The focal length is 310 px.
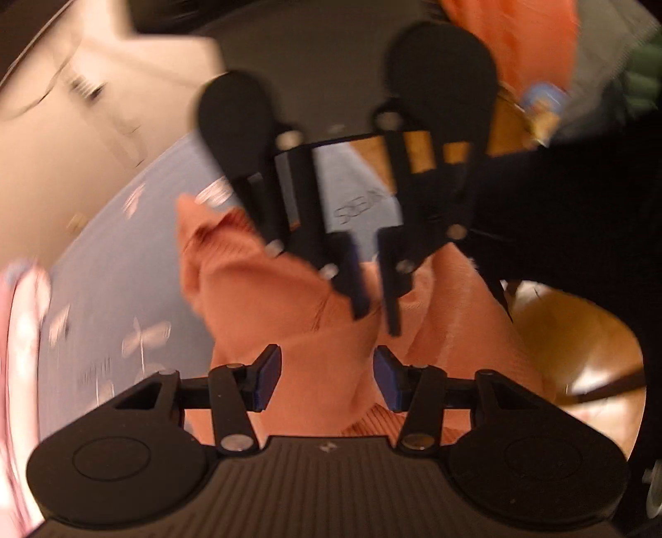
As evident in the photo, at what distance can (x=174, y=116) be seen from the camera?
107.0cm

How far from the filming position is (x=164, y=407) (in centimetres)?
7.2

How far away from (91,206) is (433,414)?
1.58m

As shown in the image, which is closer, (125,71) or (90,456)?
(90,456)

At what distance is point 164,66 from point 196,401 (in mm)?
1333

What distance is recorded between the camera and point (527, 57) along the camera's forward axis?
71.3 centimetres

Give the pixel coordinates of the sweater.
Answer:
[290, 298]

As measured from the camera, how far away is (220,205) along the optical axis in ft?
1.60

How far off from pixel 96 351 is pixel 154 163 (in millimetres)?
478

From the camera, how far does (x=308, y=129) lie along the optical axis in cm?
10.9

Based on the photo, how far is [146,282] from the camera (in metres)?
0.48

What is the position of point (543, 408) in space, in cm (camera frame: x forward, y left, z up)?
(6.6, -5.9, -3.5)

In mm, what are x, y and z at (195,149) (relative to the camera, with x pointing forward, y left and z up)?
(615, 298, 293)

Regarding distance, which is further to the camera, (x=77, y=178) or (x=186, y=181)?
(x=77, y=178)

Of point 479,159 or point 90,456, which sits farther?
point 479,159

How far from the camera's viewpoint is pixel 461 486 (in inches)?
1.76

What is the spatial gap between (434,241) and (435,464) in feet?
0.34

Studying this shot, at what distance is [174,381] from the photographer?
0.09 m
